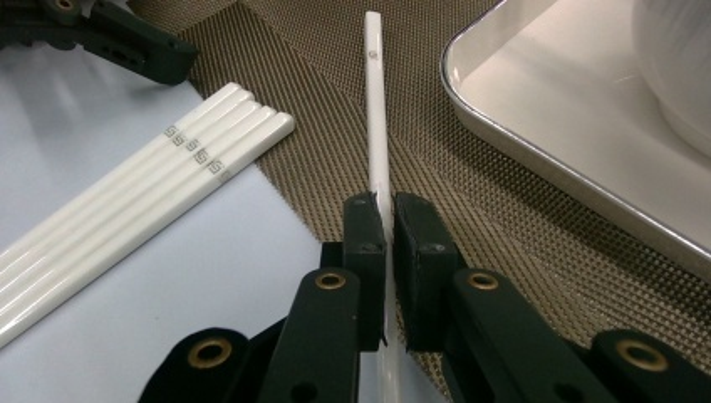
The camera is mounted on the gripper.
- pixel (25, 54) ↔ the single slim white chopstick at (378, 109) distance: 198 millimetres
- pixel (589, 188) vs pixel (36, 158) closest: pixel (589, 188)
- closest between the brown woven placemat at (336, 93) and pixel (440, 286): pixel (440, 286)
